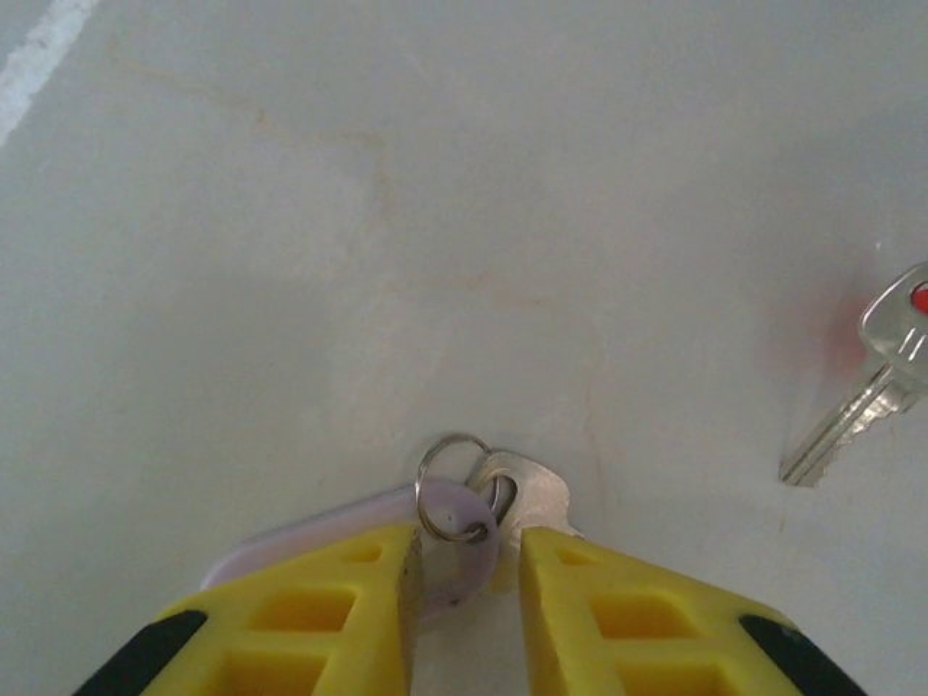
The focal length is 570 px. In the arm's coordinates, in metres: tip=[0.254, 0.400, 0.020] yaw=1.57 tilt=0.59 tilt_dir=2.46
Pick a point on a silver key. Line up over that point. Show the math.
Silver key: pixel (535, 495)
Where the gripper would land: (459, 542)
Offset right in the image: about 0.015 m
Offset up in the image: about 0.006 m
Image right, in the arm's axes = (cos(yaw), sin(yaw)) = (cos(1.57), sin(1.57)) = (0.001, 1.000)
Image up, in the arm's axes = (-sin(yaw), cos(yaw)) = (-1.000, 0.001)
Move = offset right * image right + offset up * image up = 0.015 * (0.001, 1.000) + 0.006 * (-1.000, 0.001) = (-0.006, 0.015) m
New position = tip + move = (0.254, 0.400) + (-0.006, 0.015) = (0.248, 0.415) m
Length of the move = sqrt((-0.006)^2 + 0.015^2) = 0.016 m
Lined up before the move (within 0.02 m)? 0.016 < 0.02, so yes
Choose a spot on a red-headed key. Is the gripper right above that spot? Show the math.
Red-headed key: pixel (870, 380)
Where the gripper would land: (459, 542)
Offset right in the image: about 0.102 m
Offset up in the image: about 0.026 m
Image right, in the arm's axes = (cos(yaw), sin(yaw)) = (cos(1.57), sin(1.57)) = (0.001, 1.000)
Image up, in the arm's axes = (-sin(yaw), cos(yaw)) = (-1.000, 0.001)
Move = offset right * image right + offset up * image up = 0.102 * (0.001, 1.000) + 0.026 * (-1.000, 0.001) = (-0.026, 0.102) m
New position = tip + move = (0.254, 0.400) + (-0.026, 0.102) = (0.228, 0.502) m
Length of the move = sqrt((-0.026)^2 + 0.102^2) = 0.105 m
Lined up (within 0.02 m)? 0.105 >= 0.02, so no
